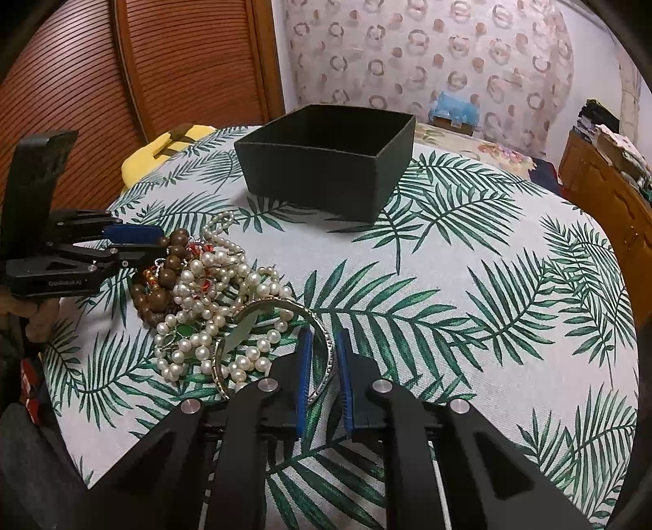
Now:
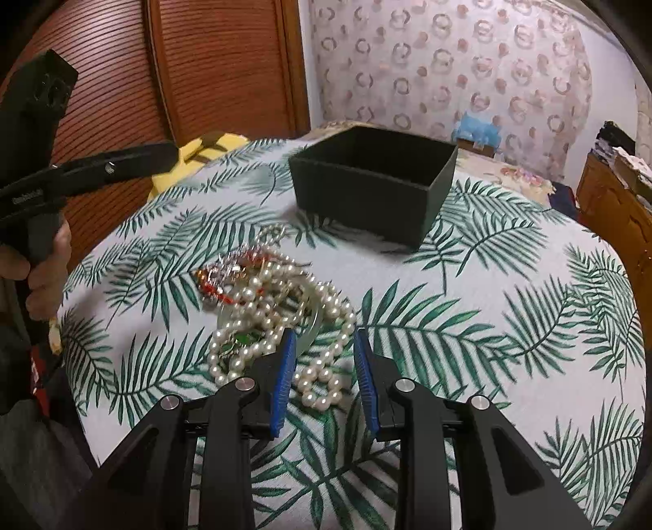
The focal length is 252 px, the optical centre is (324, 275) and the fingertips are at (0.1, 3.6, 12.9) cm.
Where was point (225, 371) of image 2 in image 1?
[170, 363]
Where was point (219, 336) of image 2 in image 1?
[162, 329]
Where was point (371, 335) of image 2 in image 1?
[313, 321]
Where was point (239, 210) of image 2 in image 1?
[194, 200]
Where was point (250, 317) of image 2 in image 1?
[190, 308]
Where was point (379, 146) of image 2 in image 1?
[333, 123]
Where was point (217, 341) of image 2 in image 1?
[161, 334]
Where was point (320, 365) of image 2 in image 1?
[255, 354]
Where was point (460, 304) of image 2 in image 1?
[415, 283]
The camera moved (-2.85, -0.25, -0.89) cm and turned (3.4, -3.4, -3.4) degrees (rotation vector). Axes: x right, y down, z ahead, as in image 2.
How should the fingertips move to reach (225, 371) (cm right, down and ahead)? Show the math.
Same point in image 1: (170, 363)
Lens distortion: too large to triangulate
Estimated depth ≈ 13.4 cm
Right of the camera ≈ -5.9 cm
Down from the camera ≈ 5.7 cm
From the fingertips = (right, down, depth) - fingertips = (-5.9, 5.7, 13.4) - (0.1, 3.6, 12.9) = (-6.0, 2.1, 0.5) cm
Is that point where the fingertips would close? no
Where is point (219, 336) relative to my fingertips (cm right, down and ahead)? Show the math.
Same point in image 1: (162, 329)
Lens distortion: too large to triangulate
Estimated depth ≈ 13.7 cm
Right of the camera ≈ -6.3 cm
Down from the camera ≈ 3.6 cm
From the fingertips = (right, down, depth) - fingertips = (-6.3, 3.6, 13.7) - (0.1, 3.6, 12.9) = (-6.4, 0.0, 0.8) cm
Is that point where the fingertips would close? no
